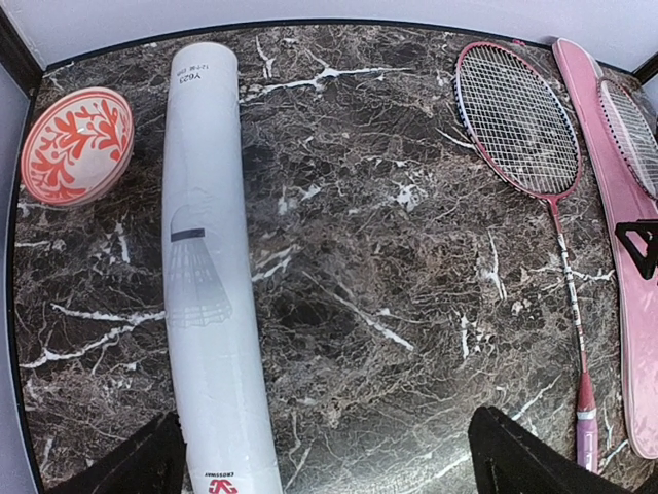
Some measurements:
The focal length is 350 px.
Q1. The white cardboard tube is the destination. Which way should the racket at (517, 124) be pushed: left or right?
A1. left

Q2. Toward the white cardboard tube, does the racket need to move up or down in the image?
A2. down

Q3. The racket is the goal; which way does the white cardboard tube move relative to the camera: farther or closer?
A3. farther

